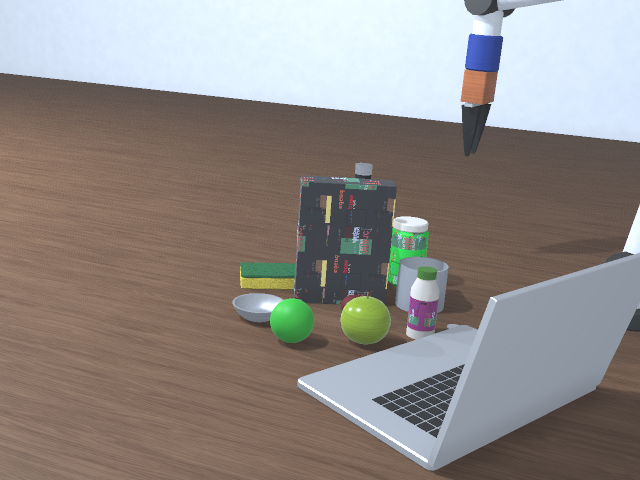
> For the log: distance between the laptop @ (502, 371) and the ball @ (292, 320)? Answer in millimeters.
~367 mm
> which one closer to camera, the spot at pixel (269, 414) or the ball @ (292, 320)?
the spot at pixel (269, 414)
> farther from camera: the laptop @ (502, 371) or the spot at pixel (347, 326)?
the spot at pixel (347, 326)
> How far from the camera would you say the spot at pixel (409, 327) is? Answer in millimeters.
~1160 mm
